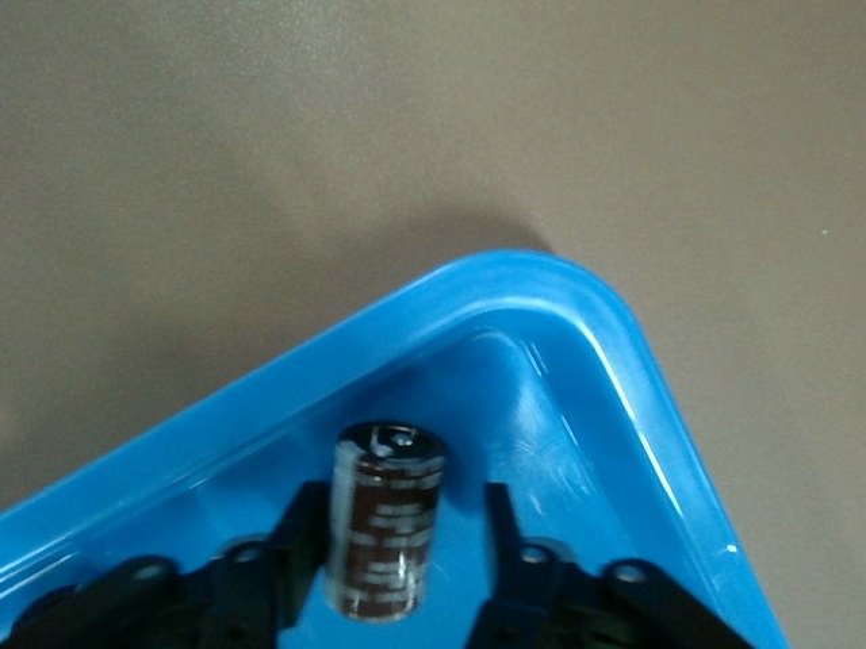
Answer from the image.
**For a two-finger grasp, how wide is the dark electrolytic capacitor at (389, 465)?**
27 mm, roughly.

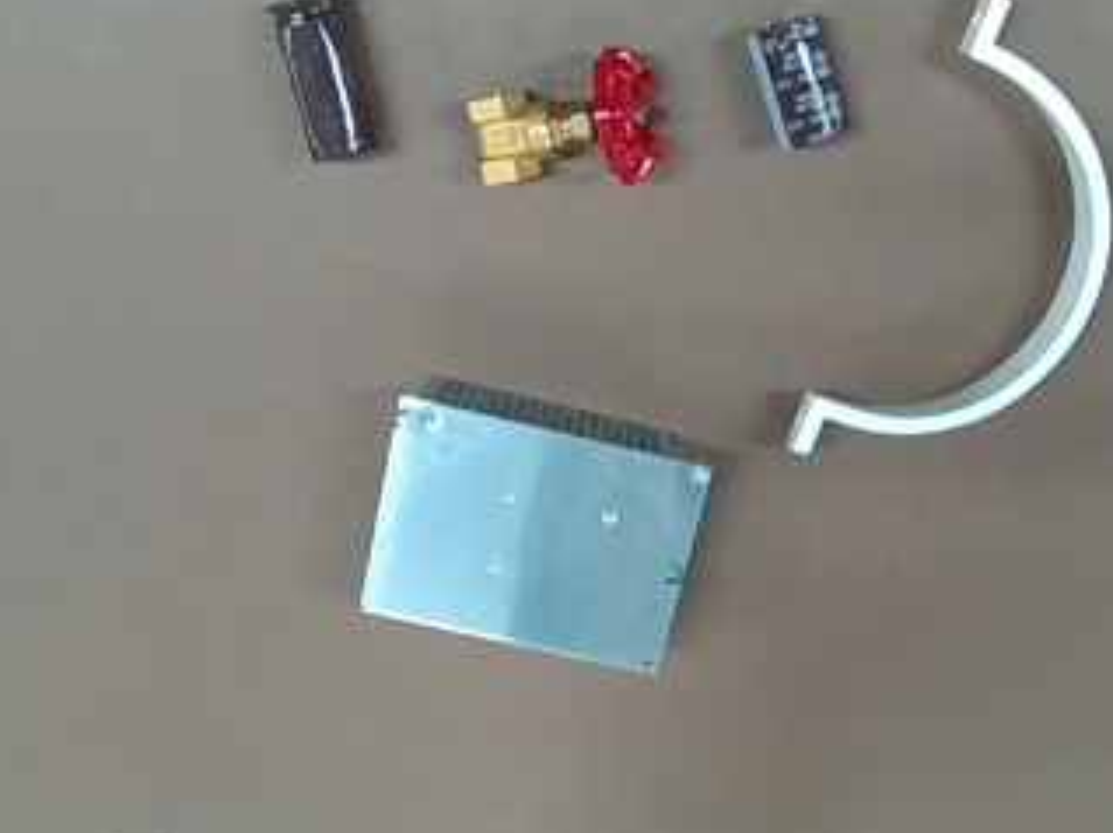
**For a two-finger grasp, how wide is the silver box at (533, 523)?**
128 mm, roughly.

